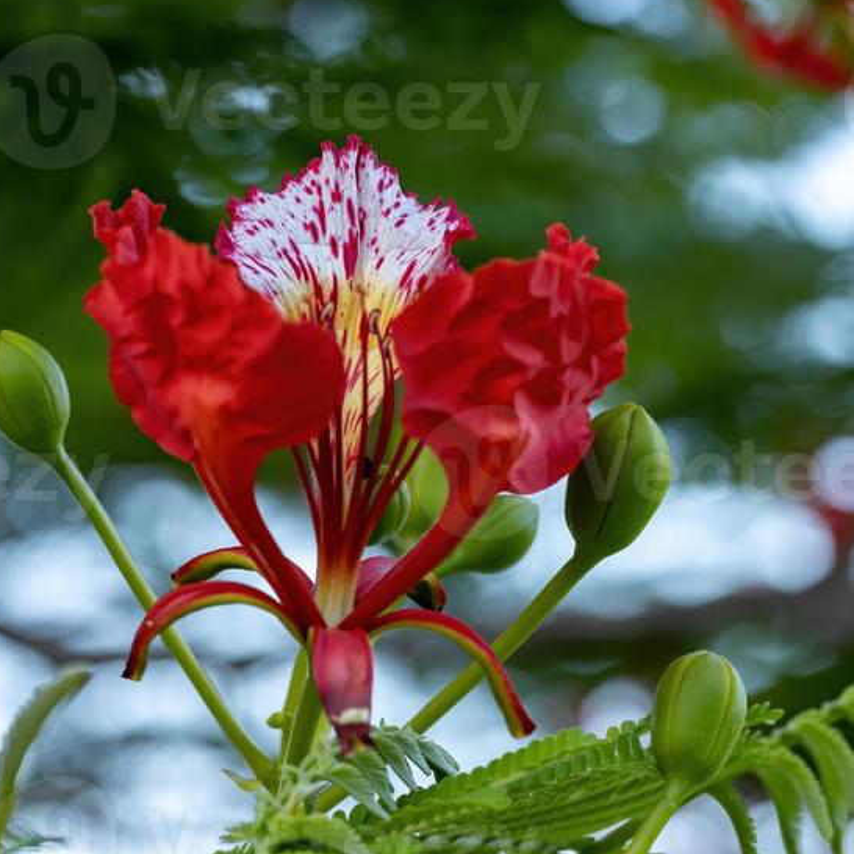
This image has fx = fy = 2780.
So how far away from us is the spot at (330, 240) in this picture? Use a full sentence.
The spot at (330, 240) has a depth from the camera of 470 millimeters.
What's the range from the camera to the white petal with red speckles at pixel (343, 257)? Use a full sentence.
As far as I can tell, the white petal with red speckles at pixel (343, 257) is 469 millimeters from the camera.
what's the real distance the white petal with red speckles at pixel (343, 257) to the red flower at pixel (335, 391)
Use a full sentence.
The red flower at pixel (335, 391) lies at a distance from the white petal with red speckles at pixel (343, 257) of about 45 millimeters.
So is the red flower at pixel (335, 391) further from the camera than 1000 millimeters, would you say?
no
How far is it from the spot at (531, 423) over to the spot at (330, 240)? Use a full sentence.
The estimated distance from the spot at (330, 240) to the spot at (531, 423) is 58 millimeters.
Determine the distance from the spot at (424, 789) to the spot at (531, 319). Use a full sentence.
Going straight from the spot at (424, 789) to the spot at (531, 319) covers 74 millimeters.
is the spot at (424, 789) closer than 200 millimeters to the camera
no
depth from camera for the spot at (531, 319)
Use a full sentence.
The spot at (531, 319) lies at roughly 429 millimeters from the camera.
